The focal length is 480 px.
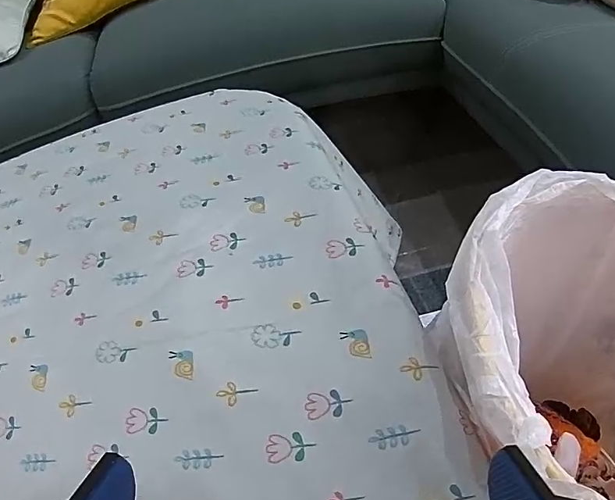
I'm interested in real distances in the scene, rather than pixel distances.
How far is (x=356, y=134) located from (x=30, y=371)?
1.039m

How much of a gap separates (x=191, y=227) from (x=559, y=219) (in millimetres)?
259

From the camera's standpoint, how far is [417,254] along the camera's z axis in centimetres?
90.9

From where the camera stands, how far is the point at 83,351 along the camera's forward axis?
0.886 ft

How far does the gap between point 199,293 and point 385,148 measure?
93.2 centimetres

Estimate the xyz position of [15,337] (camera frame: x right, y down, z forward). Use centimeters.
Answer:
(-20.0, 5.4, 28.2)

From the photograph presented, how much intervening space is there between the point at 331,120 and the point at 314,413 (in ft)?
3.579

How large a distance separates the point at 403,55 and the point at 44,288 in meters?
0.820

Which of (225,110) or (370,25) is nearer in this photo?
(225,110)

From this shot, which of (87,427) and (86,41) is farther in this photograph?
(86,41)

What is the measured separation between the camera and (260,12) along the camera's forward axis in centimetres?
82.4

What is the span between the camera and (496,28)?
74.8 cm

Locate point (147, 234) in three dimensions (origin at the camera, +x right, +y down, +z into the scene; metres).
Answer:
(-0.116, -0.013, 0.337)

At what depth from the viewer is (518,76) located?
685 millimetres

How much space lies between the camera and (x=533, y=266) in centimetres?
32.1

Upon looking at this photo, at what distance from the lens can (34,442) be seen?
0.227 m

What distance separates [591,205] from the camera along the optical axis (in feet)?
0.990

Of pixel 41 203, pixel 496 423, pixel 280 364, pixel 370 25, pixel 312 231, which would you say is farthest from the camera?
pixel 370 25

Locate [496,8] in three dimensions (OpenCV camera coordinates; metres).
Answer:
(0.350, -0.467, 0.778)

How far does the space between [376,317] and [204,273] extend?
0.113 m

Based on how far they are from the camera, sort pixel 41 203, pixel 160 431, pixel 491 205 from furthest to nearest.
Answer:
pixel 41 203, pixel 491 205, pixel 160 431

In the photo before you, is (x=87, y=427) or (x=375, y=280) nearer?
(x=87, y=427)

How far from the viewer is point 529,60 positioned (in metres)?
0.668
